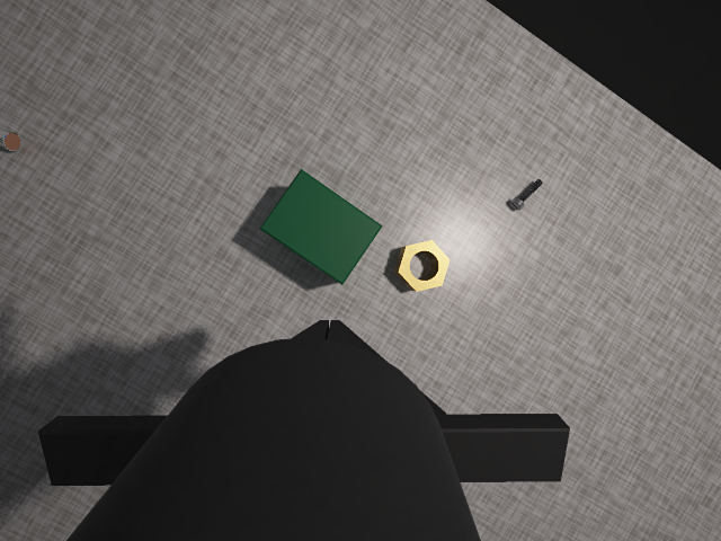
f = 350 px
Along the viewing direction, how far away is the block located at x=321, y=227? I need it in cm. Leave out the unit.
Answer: 24.5
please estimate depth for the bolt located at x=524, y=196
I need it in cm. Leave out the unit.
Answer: 30.6
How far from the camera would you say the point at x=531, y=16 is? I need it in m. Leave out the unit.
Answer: 1.182
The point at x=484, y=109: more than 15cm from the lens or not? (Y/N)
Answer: Y
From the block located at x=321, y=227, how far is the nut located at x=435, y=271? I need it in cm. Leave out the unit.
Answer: 10.8
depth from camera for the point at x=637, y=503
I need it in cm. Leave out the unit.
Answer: 32.6
